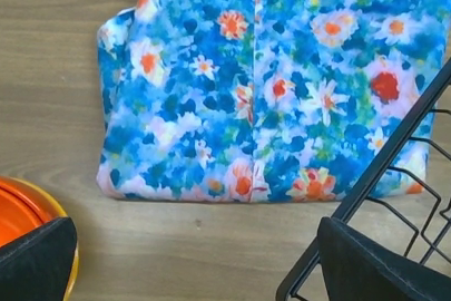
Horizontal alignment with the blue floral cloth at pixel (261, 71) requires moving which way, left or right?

right

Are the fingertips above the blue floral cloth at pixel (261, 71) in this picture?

no

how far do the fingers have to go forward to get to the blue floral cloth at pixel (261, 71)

roughly 20.1 centimetres

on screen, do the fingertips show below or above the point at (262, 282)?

above

